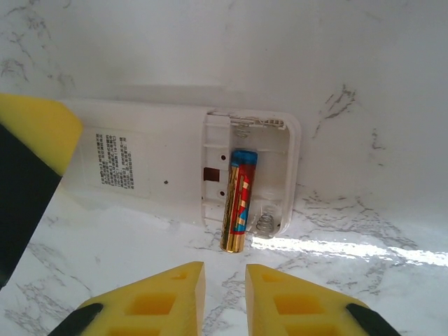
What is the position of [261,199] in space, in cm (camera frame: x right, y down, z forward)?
(1.7, 1.3, 12.4)

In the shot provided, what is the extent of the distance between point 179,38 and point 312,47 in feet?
0.189

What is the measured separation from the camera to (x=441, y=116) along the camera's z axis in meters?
0.092

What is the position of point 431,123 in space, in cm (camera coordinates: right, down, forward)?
(7.1, -1.6, 9.3)

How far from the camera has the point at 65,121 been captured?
0.361 ft

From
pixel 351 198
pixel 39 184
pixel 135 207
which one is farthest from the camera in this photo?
pixel 135 207

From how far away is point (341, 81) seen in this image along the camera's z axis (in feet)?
0.330

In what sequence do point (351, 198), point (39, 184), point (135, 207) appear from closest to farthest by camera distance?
point (39, 184), point (351, 198), point (135, 207)

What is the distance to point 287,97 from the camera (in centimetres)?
11.0

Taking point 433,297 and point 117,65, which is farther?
point 117,65

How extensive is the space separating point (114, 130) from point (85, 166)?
0.095 ft

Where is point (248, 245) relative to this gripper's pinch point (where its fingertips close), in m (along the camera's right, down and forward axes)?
(0.011, 0.001, 0.042)

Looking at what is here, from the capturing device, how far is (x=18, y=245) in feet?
0.275

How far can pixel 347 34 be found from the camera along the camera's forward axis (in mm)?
96

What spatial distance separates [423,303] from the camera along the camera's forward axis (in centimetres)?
11.0

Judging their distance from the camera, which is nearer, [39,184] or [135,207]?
[39,184]

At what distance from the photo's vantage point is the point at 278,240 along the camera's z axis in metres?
0.128

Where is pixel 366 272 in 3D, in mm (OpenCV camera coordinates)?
(60, 43, 115)

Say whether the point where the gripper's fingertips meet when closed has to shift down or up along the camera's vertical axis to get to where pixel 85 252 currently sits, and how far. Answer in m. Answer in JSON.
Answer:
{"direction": "down", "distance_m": 0.020}

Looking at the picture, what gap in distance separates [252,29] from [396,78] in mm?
56

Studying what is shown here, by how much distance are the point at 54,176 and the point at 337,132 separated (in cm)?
10.3

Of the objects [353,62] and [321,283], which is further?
[321,283]

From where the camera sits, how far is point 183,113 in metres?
0.114

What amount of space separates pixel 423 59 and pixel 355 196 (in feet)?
0.173

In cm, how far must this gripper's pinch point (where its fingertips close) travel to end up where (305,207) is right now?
4.7

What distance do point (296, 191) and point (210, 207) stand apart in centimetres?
3.7

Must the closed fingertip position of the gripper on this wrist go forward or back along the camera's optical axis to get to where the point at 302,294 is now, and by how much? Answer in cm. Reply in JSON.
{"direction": "back", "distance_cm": 2.4}
